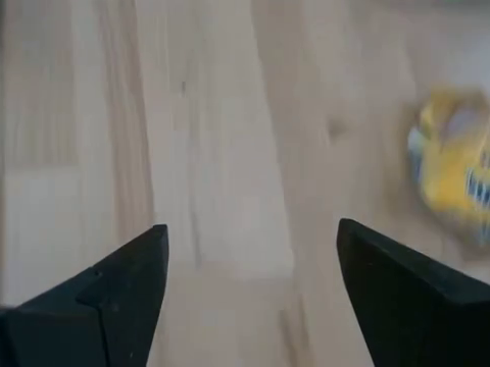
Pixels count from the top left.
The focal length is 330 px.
Measured at the fingertips, my distance to the crinkly yellow Maruchan ramen packet near x=476, y=144 is 9 in.
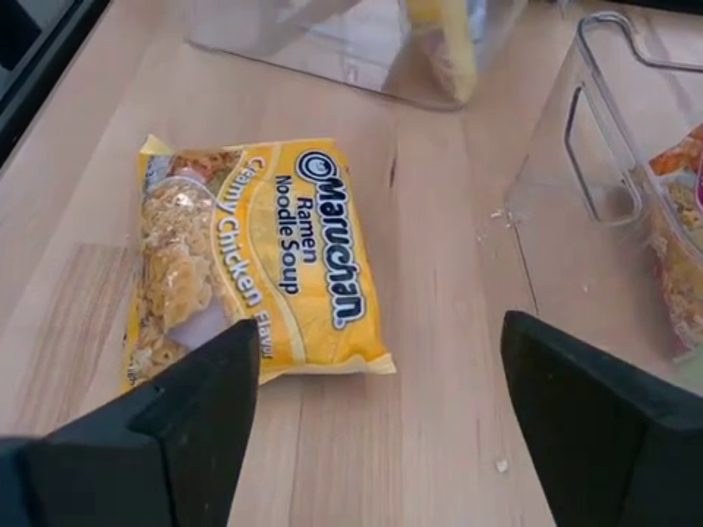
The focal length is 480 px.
Measured at the fingertips, my distance to the crinkly yellow Maruchan ramen packet near x=252, y=251 is 4 in.
